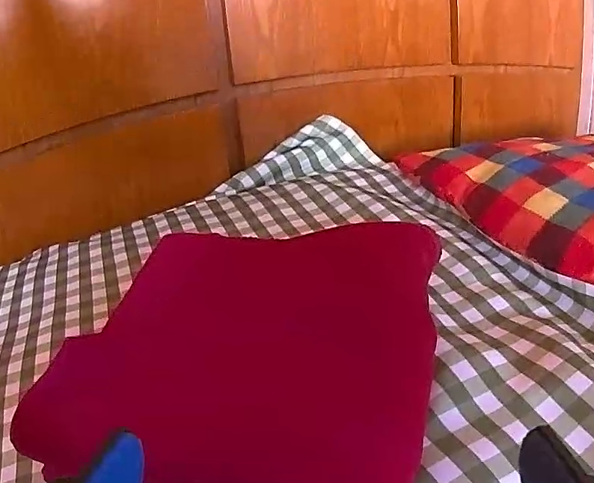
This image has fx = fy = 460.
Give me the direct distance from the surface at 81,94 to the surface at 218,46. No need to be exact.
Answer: Around 18 cm
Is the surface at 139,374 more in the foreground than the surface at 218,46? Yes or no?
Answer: Yes
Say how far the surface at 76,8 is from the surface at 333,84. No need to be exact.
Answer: Around 35 cm
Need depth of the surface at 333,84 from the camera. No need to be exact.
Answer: Around 60 cm
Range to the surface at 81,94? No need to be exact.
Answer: Around 51 cm
